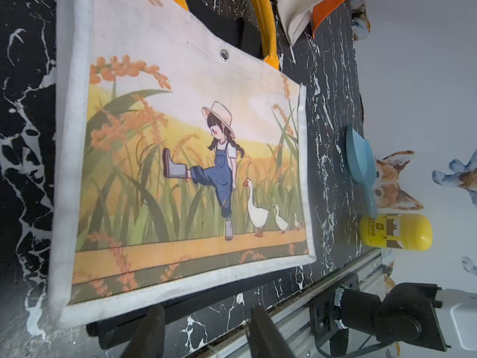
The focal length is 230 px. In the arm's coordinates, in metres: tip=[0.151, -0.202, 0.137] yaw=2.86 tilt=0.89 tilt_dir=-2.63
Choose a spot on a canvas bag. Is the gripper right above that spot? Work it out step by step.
Canvas bag: at (142, 248)
Where the gripper would land: (121, 273)
Gap right in the picture ≈ 0.016 m
Gap up in the picture ≈ 0.015 m
Picture right, in the arm's axes = (cos(yaw), sin(yaw)) = (cos(2.86), sin(2.86)) = (-0.961, 0.278)
Picture up, in the arm's axes = (-sin(yaw), cos(yaw)) = (-0.278, -0.961)
Move = gap right * picture right + gap up * picture up = 0.016 * (-0.961, 0.278) + 0.015 * (-0.278, -0.961) = (-0.020, -0.010) m
Target = tip + move = (0.151, -0.202) + (-0.020, -0.010) = (0.131, -0.212) m
Length of the move = sqrt((-0.020)^2 + (-0.010)^2) = 0.022 m
Lined up (within 0.02 m)? 0.022 >= 0.02, so no
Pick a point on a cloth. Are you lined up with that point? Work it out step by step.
Cloth: at (214, 176)
Where the gripper would land: (121, 273)
Gap right in the picture ≈ 0.096 m
Gap up in the picture ≈ 0.079 m
Picture right, in the arm's axes = (cos(yaw), sin(yaw)) = (cos(2.86), sin(2.86)) = (-0.961, 0.278)
Picture up, in the arm's axes = (-sin(yaw), cos(yaw)) = (-0.278, -0.961)
Move = gap right * picture right + gap up * picture up = 0.096 * (-0.961, 0.278) + 0.079 * (-0.278, -0.961) = (-0.114, -0.049) m
Target = tip + move = (0.151, -0.202) + (-0.114, -0.049) = (0.037, -0.251) m
Length of the move = sqrt((-0.114)^2 + (-0.049)^2) = 0.124 m
Lined up (within 0.02 m)? 0.124 >= 0.02, so no
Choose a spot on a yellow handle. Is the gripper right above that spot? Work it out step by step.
Yellow handle: at (269, 22)
Where the gripper would land: (121, 273)
Gap right in the picture ≈ 0.176 m
Gap up in the picture ≈ 0.275 m
Picture right, in the arm's axes = (cos(yaw), sin(yaw)) = (cos(2.86), sin(2.86)) = (-0.961, 0.278)
Picture up, in the arm's axes = (-sin(yaw), cos(yaw)) = (-0.278, -0.961)
Move = gap right * picture right + gap up * picture up = 0.176 * (-0.961, 0.278) + 0.275 * (-0.278, -0.961) = (-0.246, -0.215) m
Target = tip + move = (0.151, -0.202) + (-0.246, -0.215) = (-0.095, -0.417) m
Length of the move = sqrt((-0.246)^2 + (-0.215)^2) = 0.327 m
Lined up (within 0.02 m)? 0.327 >= 0.02, so no
